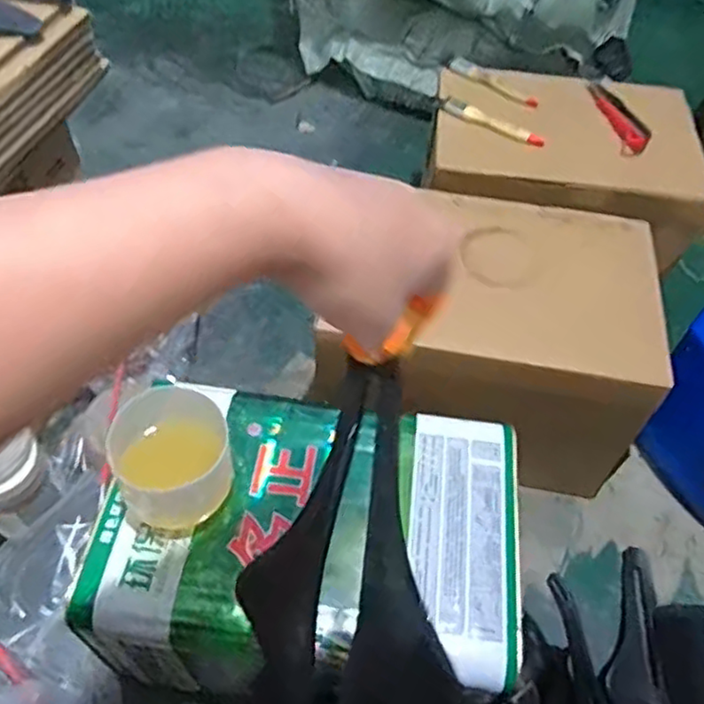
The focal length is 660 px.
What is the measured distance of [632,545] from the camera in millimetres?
799

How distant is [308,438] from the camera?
591 mm

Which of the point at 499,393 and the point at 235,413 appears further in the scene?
the point at 499,393

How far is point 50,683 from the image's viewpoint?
0.626 m

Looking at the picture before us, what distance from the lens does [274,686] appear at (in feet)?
2.205

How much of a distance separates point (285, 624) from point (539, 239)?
49.5 cm

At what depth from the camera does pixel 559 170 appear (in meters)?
0.836

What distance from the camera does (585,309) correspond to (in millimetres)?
683

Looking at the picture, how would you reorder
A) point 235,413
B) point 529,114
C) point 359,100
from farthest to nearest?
1. point 359,100
2. point 529,114
3. point 235,413

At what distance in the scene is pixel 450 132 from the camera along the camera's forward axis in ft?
2.870

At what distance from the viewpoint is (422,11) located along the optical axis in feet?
4.015

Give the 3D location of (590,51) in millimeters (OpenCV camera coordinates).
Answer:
(392, -492, 1085)

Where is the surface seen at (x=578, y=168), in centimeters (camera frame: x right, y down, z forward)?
(28.7, -23.2, 83.8)

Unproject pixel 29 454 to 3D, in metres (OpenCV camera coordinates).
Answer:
(-0.329, 0.105, 0.675)

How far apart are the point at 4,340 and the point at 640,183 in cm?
80.2

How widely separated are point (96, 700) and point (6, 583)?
174 mm

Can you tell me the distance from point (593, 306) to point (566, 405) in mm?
107

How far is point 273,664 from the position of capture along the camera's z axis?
0.675m

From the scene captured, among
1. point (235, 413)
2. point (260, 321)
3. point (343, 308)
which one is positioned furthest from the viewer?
point (260, 321)

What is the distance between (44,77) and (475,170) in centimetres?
50.7

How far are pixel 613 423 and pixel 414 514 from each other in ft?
0.851

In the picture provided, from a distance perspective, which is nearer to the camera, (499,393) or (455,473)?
(455,473)

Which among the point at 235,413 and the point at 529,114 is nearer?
the point at 235,413
